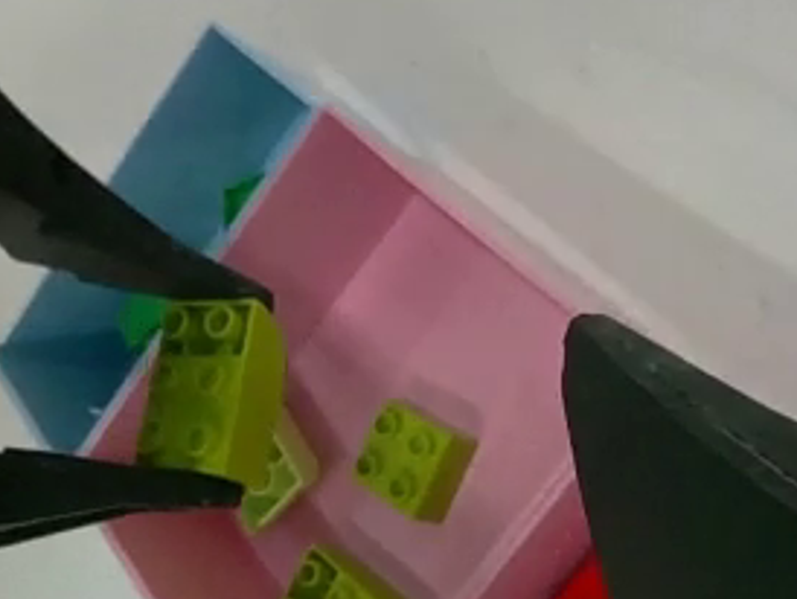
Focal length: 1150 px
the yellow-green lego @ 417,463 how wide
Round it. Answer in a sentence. The physical width of the yellow-green lego @ 417,463 comes out to 3 cm.
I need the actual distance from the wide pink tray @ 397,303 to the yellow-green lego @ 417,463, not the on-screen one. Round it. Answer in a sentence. The 3D distance between the wide pink tray @ 397,303 and the yellow-green lego @ 417,463 comes to 7 cm.
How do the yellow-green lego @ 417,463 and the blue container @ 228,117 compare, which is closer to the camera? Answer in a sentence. Weighing the yellow-green lego @ 417,463 against the blue container @ 228,117 for camera distance, the nearer is the yellow-green lego.
